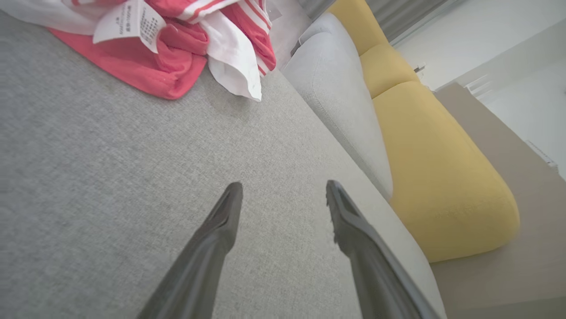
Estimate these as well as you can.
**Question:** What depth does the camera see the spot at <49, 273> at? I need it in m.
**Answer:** 0.094

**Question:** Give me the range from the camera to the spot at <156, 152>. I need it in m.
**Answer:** 0.148

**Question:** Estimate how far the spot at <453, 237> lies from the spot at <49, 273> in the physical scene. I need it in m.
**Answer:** 1.008

